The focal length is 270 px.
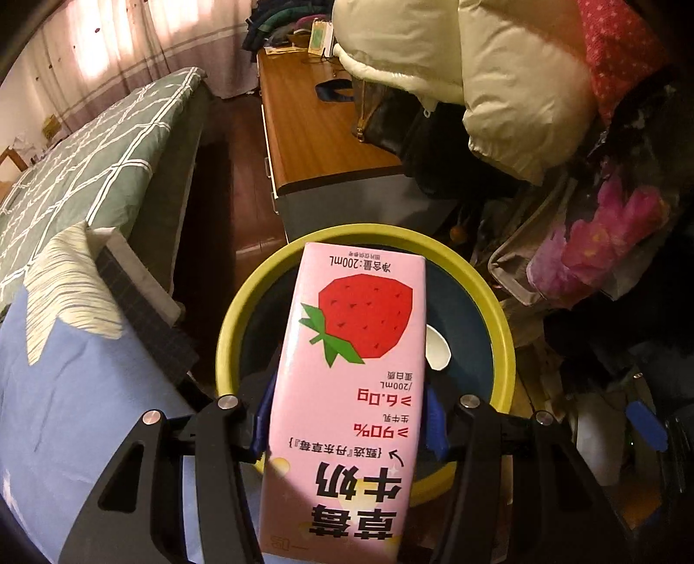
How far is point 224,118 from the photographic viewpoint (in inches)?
73.88

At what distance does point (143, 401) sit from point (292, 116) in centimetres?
70.4

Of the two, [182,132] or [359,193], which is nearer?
[359,193]

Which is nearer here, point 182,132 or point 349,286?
point 349,286

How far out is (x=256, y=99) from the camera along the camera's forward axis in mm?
2015

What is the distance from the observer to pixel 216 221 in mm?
1290

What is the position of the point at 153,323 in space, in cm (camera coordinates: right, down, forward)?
(-31.6, 6.2, 35.5)

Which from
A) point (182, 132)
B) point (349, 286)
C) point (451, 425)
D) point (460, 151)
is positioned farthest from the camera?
point (182, 132)

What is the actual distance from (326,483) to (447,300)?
0.22 metres

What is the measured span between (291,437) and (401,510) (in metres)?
0.04

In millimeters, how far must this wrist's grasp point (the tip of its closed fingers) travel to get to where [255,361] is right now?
108

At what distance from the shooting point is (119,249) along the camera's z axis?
0.26 m

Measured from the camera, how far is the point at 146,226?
2.009 feet

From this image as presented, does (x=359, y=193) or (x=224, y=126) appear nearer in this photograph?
(x=359, y=193)

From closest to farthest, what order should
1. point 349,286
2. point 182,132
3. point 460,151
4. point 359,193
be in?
1. point 349,286
2. point 460,151
3. point 359,193
4. point 182,132

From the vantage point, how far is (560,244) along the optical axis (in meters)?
0.18

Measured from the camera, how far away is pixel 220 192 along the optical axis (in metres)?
1.40

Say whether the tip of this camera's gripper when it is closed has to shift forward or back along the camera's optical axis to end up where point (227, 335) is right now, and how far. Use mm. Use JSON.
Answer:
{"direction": "forward", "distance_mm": 53}

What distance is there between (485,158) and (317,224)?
40.8cm

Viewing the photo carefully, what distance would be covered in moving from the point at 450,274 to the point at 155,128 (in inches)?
42.22

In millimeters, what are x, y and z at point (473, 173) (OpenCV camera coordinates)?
(161, -141, 286)

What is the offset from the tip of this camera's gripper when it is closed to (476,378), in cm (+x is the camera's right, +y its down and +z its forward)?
(12.6, 5.3, 9.2)

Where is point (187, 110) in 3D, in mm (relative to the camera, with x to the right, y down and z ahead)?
(-794, -884, 949)

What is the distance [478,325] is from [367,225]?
5.45 inches

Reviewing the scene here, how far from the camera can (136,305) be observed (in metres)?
0.31

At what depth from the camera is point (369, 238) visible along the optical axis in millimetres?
236

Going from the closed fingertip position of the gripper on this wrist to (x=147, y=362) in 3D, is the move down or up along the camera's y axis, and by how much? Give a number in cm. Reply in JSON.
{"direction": "down", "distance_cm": 2.1}
